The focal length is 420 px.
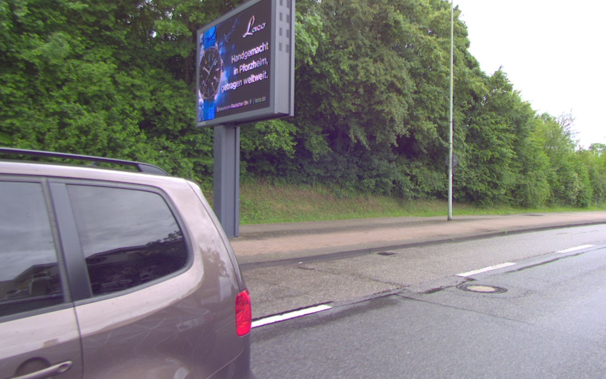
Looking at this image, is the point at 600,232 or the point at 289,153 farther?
the point at 289,153

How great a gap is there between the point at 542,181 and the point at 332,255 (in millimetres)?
31286

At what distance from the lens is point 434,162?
88.4 ft

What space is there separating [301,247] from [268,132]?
7.86 m

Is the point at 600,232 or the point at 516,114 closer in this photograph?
the point at 600,232

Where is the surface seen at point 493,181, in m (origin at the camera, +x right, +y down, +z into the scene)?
(13.16, -0.54, 28.88)

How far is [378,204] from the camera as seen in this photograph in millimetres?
22734

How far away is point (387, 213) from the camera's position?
67.2 ft

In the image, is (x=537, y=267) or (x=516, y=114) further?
(x=516, y=114)

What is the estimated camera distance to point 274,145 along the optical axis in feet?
59.6

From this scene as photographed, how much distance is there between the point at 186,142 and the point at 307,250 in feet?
27.4

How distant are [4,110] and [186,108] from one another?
17.6 feet

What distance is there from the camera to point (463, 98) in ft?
85.4

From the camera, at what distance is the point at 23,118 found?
12.3m

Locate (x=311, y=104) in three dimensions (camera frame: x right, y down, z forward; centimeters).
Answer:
(39, -374, 1921)

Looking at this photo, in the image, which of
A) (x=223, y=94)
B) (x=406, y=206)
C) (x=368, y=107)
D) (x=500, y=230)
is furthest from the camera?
(x=406, y=206)

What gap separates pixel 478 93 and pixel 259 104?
942 inches

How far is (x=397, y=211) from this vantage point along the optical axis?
2091 centimetres

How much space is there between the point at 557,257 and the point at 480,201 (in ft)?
68.8

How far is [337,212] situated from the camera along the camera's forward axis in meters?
19.9

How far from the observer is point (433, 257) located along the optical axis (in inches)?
385

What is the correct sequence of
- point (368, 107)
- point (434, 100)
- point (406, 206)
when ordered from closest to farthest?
point (368, 107)
point (434, 100)
point (406, 206)

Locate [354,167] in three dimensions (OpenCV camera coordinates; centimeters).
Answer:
(305, -126, 2484)
